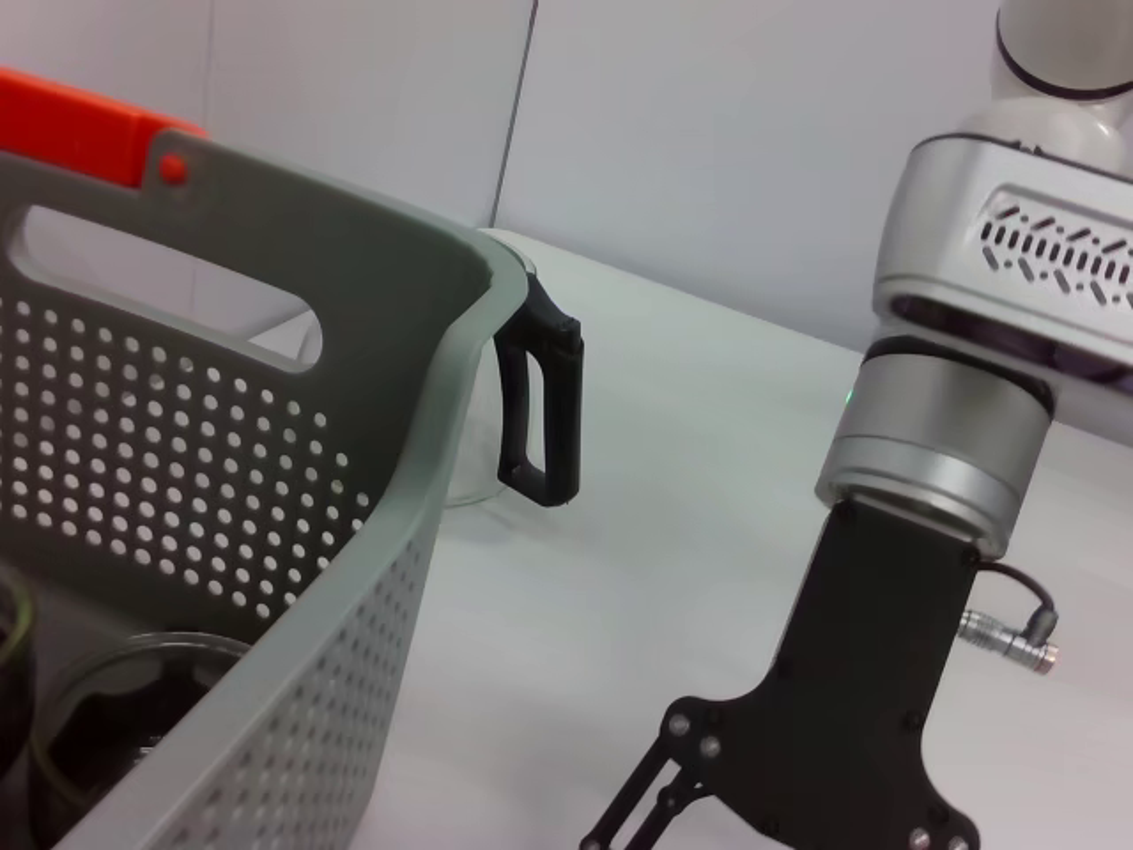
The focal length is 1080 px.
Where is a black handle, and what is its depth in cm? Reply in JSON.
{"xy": [540, 332], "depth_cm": 48.1}
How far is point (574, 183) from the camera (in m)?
0.890
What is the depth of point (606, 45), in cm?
83.5
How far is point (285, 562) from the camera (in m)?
0.369
